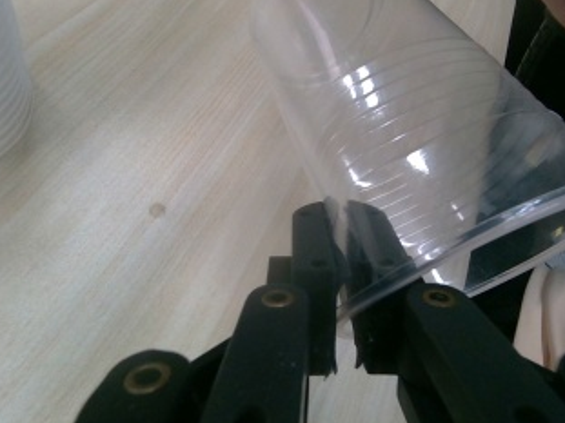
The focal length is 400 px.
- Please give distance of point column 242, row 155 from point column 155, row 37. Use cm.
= 7.3
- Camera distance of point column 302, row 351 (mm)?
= 58
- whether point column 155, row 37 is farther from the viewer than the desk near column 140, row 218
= Yes
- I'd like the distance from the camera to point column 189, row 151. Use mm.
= 176
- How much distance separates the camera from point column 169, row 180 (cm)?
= 16.7
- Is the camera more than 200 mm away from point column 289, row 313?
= No
